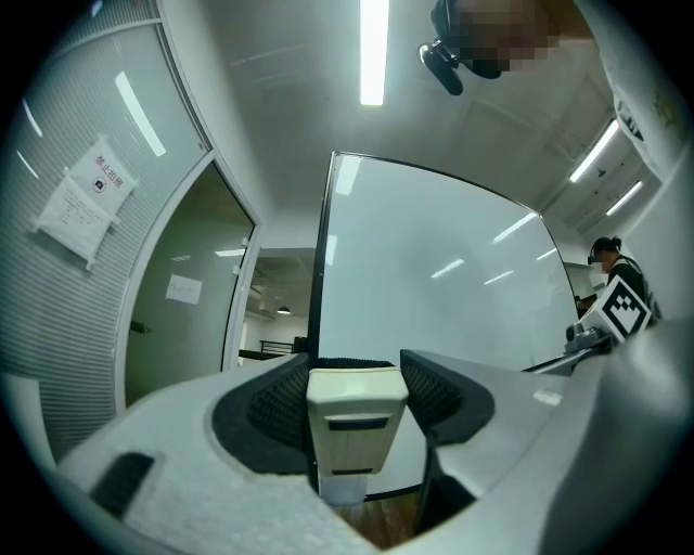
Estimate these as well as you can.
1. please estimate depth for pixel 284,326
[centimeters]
404.1 cm
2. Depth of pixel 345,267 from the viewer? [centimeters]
31.7 cm
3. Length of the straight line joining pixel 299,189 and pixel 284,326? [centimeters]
338.8 cm
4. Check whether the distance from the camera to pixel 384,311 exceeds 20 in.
No
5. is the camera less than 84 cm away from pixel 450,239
Yes
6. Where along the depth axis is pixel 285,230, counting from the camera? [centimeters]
186.2 cm
